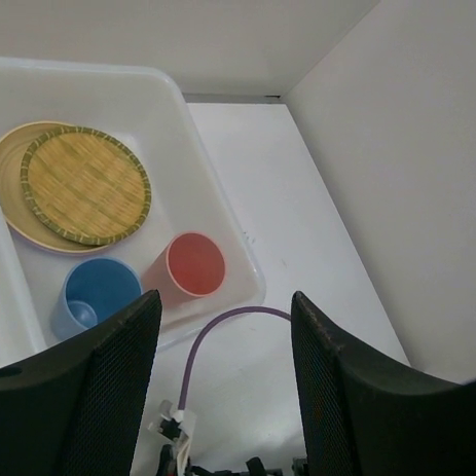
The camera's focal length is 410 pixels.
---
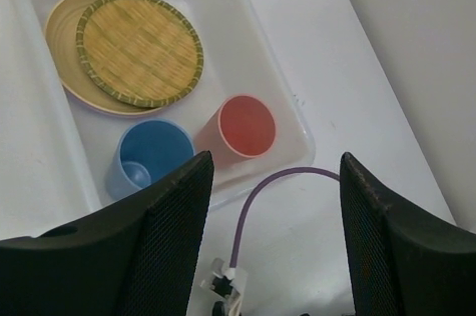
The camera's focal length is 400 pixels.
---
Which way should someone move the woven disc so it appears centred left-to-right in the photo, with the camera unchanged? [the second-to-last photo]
right
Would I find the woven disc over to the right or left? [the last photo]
left
